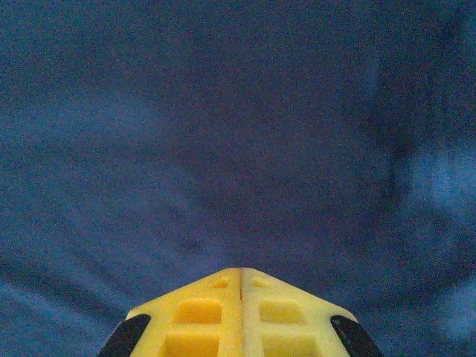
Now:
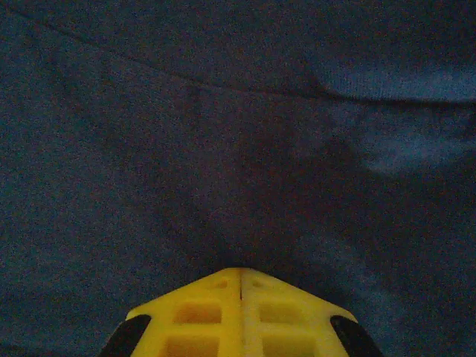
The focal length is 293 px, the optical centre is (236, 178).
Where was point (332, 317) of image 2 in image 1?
on the gripper
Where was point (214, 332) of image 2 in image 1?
on the gripper
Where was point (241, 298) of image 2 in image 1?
on the gripper
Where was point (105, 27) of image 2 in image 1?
out of view
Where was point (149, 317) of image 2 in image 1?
on the gripper
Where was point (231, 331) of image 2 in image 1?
on the gripper
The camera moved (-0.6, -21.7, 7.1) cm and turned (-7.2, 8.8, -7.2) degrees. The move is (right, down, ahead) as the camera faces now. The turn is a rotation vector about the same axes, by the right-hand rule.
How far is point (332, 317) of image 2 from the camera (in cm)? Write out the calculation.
Match in image 1: it moves with the camera, so can't triangulate
Depth by eye ≈ 6.3 cm
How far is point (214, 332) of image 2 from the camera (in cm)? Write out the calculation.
Match in image 1: it moves with the camera, so can't triangulate
Depth by eye ≈ 5.9 cm
